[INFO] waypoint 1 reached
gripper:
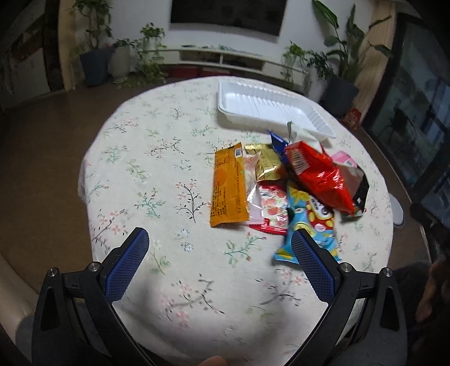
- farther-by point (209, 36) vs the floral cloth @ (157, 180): 1374mm.
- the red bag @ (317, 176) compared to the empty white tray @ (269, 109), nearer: The red bag.
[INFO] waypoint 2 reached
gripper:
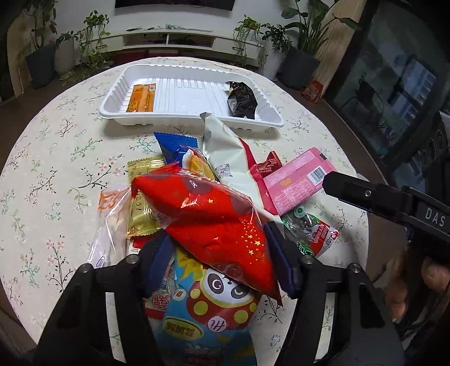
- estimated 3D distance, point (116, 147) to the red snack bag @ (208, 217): 155mm.
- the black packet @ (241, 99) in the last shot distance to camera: 258mm.
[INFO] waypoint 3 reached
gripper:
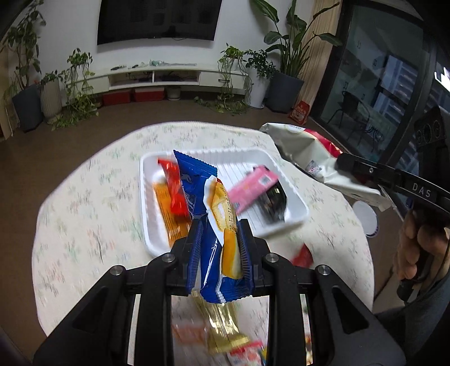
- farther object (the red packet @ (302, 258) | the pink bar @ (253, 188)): The pink bar.
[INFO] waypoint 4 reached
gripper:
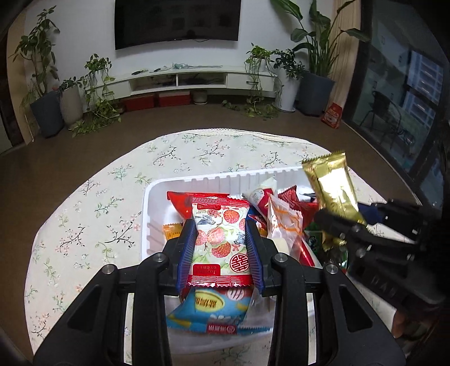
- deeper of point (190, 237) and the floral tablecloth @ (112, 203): The floral tablecloth @ (112, 203).
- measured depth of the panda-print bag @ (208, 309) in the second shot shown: 84mm.
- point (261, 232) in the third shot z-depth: 236mm.
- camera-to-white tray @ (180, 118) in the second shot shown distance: 192mm.
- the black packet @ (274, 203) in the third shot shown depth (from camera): 280mm.
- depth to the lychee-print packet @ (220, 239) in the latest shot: 111mm.
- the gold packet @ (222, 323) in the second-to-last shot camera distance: 157mm.
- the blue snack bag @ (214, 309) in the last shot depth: 89mm.
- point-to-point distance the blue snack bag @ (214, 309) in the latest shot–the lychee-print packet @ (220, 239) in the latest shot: 50mm.
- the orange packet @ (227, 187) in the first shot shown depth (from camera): 210mm.
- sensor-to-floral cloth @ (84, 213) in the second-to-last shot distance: 224mm.
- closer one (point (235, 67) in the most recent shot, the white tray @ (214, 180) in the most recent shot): The white tray @ (214, 180) in the most recent shot.
